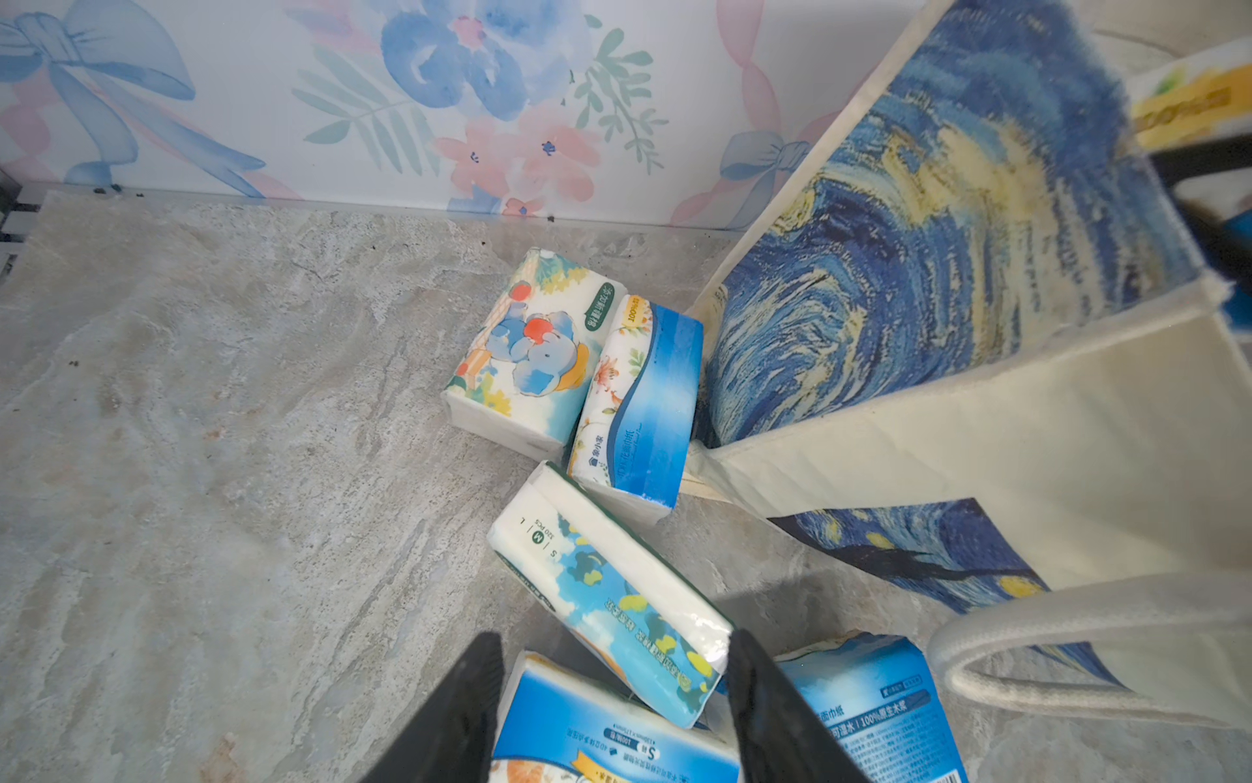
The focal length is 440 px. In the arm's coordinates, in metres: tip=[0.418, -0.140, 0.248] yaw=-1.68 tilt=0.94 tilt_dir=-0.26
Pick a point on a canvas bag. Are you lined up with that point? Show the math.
Canvas bag: at (975, 395)
Where the gripper would land if it went straight down: (549, 634)
Offset right in the image ~ 0.127 m
Offset up in the image ~ 0.070 m
Image right, in the arm's axes = (cos(yaw), sin(yaw)) = (cos(-1.68), sin(-1.68)) = (-0.109, -0.994)
Image up, in the arm's axes = (-sin(yaw), cos(yaw)) = (0.994, -0.109)
Move = offset right * image right + offset up * image up = 0.127 * (-0.109, -0.994) + 0.070 * (0.994, -0.109) = (0.056, -0.134) m
New position = tip + move = (0.418, -0.140) + (0.056, -0.134) = (0.474, -0.274) m
Length of the move = sqrt(0.056**2 + (-0.134)**2) = 0.145 m
Lined up (within 0.02 m)? 0.145 >= 0.02, so no
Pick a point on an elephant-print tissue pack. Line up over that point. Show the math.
Elephant-print tissue pack: at (515, 393)
Where the gripper would land if it went straight down: (549, 634)
Offset right in the image ~ -0.036 m
Offset up in the image ~ 0.138 m
Image right, in the arm's axes = (cos(yaw), sin(yaw)) = (cos(-1.68), sin(-1.68)) = (-0.109, -0.994)
Image up, in the arm's axes = (-sin(yaw), cos(yaw)) = (0.994, -0.109)
Move = offset right * image right + offset up * image up = -0.036 * (-0.109, -0.994) + 0.138 * (0.994, -0.109) = (0.141, 0.021) m
New position = tip + move = (0.418, -0.140) + (0.141, 0.021) = (0.559, -0.119) m
Length of the move = sqrt(0.141**2 + 0.021**2) = 0.143 m
Lined up to begin with (within 0.02 m)? 0.143 >= 0.02, so no
